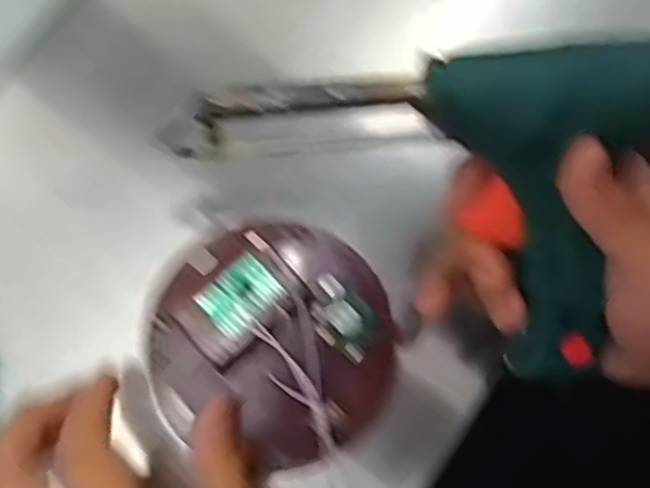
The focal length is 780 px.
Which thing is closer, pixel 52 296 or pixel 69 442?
pixel 69 442

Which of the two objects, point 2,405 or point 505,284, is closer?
point 505,284

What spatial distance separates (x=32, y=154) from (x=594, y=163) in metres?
0.278

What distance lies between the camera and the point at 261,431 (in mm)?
382

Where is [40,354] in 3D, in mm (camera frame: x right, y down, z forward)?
(-142, 55, 384)

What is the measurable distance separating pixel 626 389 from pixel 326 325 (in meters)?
0.140

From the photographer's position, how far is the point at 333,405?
37.6cm

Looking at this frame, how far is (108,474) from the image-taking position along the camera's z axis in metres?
0.294

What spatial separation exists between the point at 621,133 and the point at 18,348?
29.2 cm

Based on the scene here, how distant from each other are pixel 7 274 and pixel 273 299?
0.460ft

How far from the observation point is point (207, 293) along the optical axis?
1.210ft

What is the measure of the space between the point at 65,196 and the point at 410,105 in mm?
205

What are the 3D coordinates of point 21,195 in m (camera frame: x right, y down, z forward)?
(-0.159, -0.026, 0.401)

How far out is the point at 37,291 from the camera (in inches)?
15.50

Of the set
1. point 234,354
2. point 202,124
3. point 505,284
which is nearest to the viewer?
point 202,124

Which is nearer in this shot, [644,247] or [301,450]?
[644,247]

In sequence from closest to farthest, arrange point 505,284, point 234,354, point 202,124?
point 202,124 < point 505,284 < point 234,354

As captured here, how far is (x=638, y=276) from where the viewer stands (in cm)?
29.9

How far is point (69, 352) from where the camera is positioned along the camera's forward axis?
15.10 inches

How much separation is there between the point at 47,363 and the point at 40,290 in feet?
0.124

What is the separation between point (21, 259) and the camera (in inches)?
15.61

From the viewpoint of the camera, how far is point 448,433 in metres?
0.385

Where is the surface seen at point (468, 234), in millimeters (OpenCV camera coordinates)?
(58, -4, 320)
